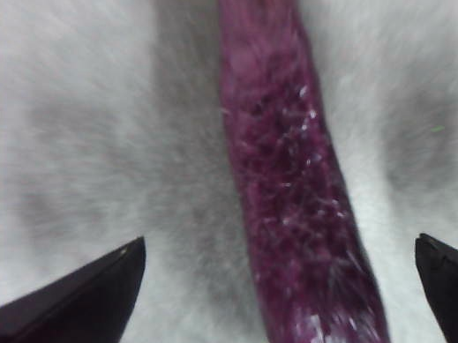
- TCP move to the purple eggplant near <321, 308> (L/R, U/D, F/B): 1.3 cm right, 1.4 cm down, 1.2 cm back.
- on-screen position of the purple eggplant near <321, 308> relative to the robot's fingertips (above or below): Below.
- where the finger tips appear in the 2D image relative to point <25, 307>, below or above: Above.
